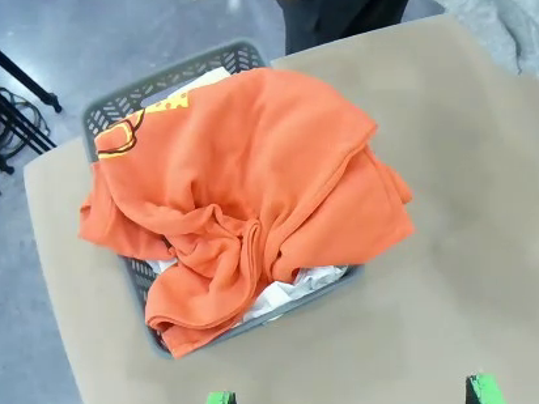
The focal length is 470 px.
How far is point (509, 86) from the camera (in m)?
0.651
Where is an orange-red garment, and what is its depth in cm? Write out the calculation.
Position in the image: (247, 177)
Opposite edges: (184, 95), (279, 280)
Size in the image = sqrt((279 - 184)**2 + (280 - 95)**2) = 208 px
Actual size ~ 19.4 cm
Distance = focal length * actual size / size in the image = 470 * 19.4 / 208 = 43.8 cm
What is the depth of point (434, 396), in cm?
55.6
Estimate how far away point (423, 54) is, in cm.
65.0
